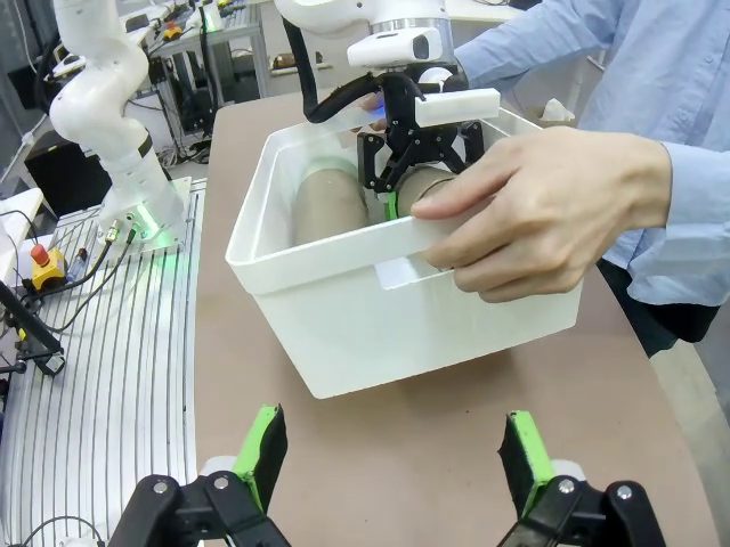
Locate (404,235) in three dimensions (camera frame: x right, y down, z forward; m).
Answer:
(0.026, -0.032, 0.251)

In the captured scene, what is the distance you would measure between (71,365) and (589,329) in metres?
0.90

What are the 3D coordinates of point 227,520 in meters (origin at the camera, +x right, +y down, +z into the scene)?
(-0.030, 0.051, 0.076)

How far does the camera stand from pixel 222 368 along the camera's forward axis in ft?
1.63

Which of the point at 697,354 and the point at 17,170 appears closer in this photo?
the point at 697,354

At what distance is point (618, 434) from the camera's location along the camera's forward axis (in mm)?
412

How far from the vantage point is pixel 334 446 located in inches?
17.11

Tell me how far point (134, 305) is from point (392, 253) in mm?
678

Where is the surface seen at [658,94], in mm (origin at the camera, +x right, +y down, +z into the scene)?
(369, -241, 371)

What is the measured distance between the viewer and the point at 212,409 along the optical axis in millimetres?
464

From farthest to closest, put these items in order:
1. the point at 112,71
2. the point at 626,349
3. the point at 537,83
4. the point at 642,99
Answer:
1. the point at 537,83
2. the point at 112,71
3. the point at 626,349
4. the point at 642,99

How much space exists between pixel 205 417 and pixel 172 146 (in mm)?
2419

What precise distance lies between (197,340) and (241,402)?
0.381ft

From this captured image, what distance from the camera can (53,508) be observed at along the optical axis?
1.600ft

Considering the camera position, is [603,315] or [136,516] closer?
[136,516]

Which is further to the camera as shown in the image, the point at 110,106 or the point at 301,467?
the point at 110,106

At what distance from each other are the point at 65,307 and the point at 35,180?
1.81 metres

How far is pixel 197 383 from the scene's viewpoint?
485 mm

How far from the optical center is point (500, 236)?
209mm

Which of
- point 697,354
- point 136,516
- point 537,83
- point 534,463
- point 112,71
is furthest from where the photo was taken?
point 537,83

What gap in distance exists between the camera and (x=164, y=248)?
82.1cm

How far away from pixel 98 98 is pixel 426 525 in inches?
30.68

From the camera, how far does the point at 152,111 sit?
2.18 metres
